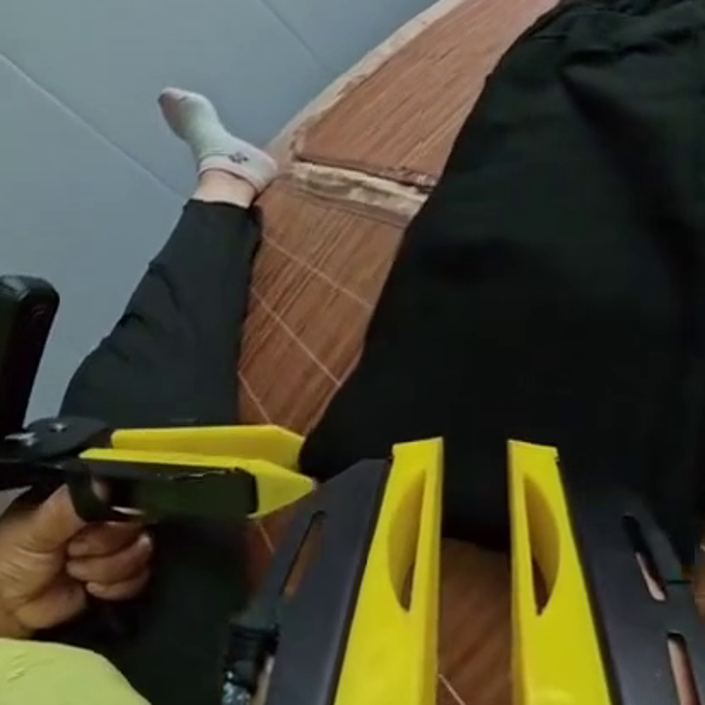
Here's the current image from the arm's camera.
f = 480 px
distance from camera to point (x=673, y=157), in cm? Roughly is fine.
23 cm
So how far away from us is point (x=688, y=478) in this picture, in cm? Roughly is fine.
15 cm
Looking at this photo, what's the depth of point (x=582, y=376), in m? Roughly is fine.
0.21 m
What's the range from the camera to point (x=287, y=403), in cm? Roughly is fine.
42 cm
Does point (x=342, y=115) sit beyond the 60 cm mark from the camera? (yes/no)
yes
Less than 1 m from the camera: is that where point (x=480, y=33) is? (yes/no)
yes
